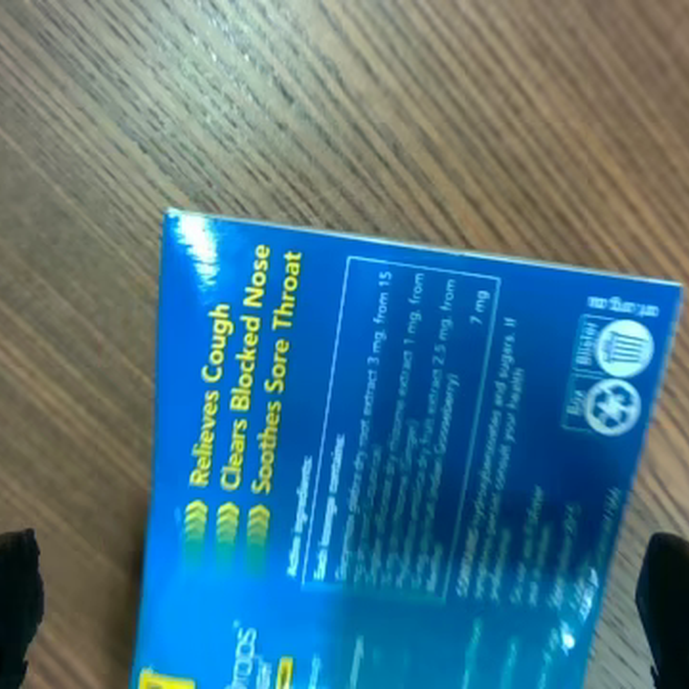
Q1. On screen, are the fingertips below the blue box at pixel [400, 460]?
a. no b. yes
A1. b. yes

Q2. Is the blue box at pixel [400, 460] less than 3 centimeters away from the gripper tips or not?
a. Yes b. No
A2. a. Yes

